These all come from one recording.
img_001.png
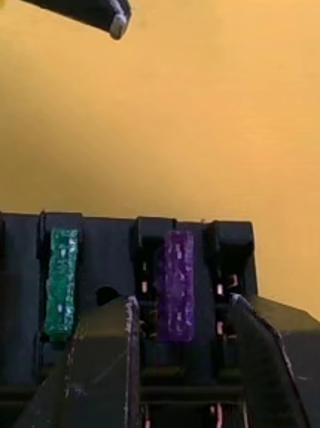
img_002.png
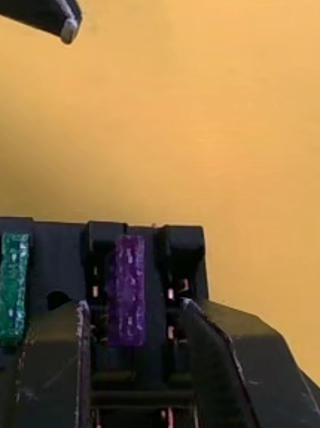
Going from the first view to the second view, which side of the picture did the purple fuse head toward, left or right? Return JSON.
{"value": "left"}
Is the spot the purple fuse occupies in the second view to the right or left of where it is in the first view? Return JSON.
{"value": "left"}
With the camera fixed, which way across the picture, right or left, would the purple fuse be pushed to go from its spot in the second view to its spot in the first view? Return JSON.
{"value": "right"}
